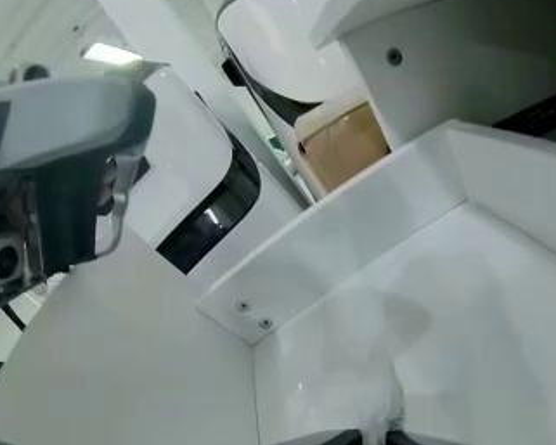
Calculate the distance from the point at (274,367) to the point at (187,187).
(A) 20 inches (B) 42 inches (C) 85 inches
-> A
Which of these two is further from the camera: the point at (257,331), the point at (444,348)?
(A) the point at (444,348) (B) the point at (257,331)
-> B
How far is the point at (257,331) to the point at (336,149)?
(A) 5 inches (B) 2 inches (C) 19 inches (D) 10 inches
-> D
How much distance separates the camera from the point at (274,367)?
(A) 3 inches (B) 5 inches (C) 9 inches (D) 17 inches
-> C
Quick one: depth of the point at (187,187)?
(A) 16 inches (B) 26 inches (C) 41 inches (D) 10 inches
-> B
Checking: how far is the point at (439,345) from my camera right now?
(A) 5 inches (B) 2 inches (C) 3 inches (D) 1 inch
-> A
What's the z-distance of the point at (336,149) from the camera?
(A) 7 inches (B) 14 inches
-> B
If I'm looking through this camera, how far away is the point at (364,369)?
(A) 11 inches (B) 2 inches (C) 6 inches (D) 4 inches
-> C
